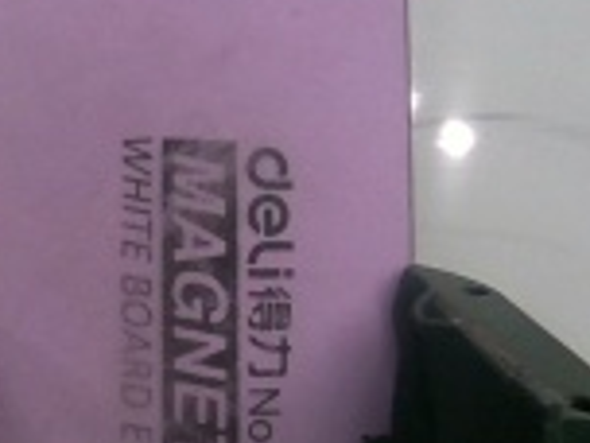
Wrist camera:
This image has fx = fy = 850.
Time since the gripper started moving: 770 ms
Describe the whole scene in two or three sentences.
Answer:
A purple Deli magnetic whiteboard eraser fills most of the left side of this blurry close-up, with its printed text running sideways down the photo. To its right is a glossy, pale surface with a bright reflection of light. A dark gripper finger reaches in from the lower right, next to the eraser's edge.
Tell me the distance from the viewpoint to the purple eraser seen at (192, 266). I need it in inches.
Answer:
3.4in
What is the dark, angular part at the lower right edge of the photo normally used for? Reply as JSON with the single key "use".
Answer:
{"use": "gripping and holding objects"}
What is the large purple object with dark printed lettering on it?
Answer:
A magnetic whiteboard eraser
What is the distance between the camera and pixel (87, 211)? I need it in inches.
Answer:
3.3in
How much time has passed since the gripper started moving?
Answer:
770 ms
